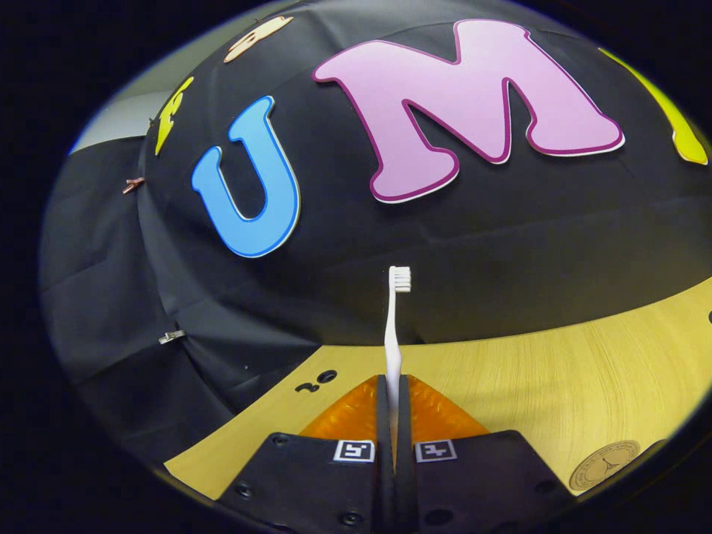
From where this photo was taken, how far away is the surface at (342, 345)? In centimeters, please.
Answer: 59
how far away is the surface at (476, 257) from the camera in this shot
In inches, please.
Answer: 12
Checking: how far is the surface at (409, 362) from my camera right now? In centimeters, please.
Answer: 43
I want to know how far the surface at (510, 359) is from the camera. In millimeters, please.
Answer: 306
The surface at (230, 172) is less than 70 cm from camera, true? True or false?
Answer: True
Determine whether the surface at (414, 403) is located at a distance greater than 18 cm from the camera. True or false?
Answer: False
